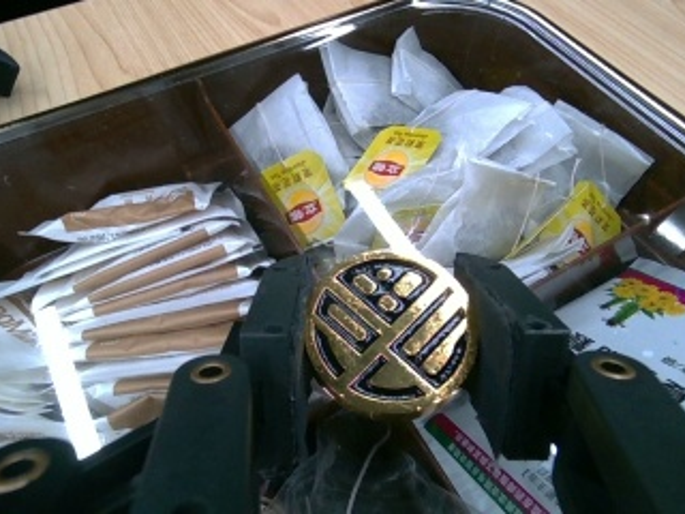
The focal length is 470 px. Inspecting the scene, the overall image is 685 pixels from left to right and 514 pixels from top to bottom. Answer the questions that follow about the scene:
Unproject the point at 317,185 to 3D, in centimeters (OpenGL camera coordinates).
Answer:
(-0.9, 2.5, -16.3)

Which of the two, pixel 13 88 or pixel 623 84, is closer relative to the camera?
pixel 623 84

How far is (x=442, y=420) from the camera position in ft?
0.46

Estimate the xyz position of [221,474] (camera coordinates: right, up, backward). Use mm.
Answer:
(-12, -22, -48)

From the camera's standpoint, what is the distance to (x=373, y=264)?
0.08 metres

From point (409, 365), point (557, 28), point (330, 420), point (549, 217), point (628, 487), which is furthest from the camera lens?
point (557, 28)

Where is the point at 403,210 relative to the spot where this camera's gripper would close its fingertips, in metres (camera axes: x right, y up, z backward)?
(0.010, 0.021, -0.030)

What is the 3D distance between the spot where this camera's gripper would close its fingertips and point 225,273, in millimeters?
53

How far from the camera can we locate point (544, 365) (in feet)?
0.22

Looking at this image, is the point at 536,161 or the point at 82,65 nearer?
the point at 536,161

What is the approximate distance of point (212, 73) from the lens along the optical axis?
16.8 centimetres

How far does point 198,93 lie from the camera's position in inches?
6.65

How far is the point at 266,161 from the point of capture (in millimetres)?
172

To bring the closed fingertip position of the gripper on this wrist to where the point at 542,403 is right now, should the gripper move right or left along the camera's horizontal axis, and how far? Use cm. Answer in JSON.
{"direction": "right", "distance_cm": 2.1}

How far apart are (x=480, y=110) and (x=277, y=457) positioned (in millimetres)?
136

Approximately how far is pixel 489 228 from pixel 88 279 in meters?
0.13

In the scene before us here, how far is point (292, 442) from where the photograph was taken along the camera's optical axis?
0.227 ft

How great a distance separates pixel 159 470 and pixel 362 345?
35mm

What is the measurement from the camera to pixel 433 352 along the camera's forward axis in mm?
73

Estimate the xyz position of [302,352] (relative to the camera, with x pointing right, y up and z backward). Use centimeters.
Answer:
(-0.6, -1.5, -7.6)

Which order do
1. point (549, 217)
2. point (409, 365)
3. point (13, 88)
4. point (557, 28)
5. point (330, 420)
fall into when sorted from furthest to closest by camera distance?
point (13, 88) → point (557, 28) → point (549, 217) → point (330, 420) → point (409, 365)

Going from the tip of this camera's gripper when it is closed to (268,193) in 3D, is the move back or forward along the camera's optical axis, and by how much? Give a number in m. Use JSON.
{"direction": "forward", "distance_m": 0.035}

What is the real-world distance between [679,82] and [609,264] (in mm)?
171

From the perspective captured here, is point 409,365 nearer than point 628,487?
No

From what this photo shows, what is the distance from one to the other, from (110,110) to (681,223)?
0.645 feet

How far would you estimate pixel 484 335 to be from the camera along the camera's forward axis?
0.08 meters

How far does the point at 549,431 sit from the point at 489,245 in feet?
0.28
